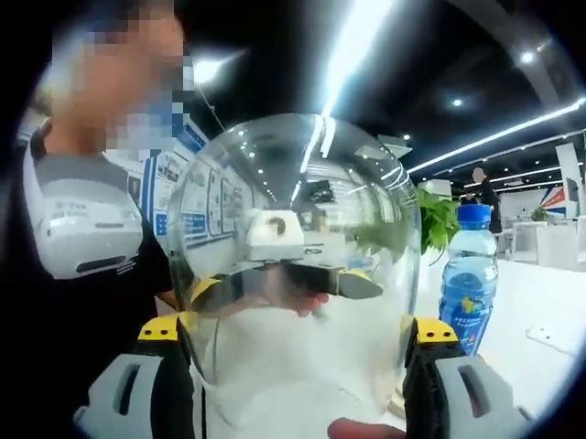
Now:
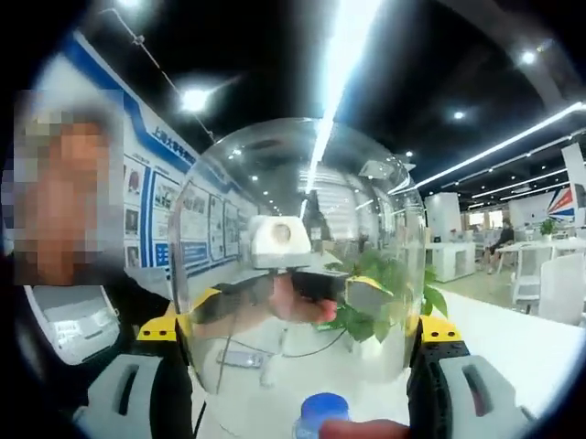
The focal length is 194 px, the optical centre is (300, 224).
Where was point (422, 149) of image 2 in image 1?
[418, 134]
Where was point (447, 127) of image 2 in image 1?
[443, 115]
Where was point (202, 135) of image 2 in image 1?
[204, 110]
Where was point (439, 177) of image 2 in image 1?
[432, 163]
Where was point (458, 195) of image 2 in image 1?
[451, 183]
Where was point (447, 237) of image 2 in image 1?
hidden
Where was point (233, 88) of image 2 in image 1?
[240, 61]
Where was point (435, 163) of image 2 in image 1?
[430, 148]
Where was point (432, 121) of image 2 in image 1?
[429, 108]
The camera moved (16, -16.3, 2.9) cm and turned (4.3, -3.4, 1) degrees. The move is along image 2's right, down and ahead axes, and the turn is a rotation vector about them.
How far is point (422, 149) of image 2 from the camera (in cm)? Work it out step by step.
Same point in image 1: (418, 134)
Lens distortion: too large to triangulate
Depth by eye ≈ 290.3 cm
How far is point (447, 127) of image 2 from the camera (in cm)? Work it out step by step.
Same point in image 1: (443, 115)
Lens distortion: too large to triangulate
Depth by eye ≈ 212.8 cm
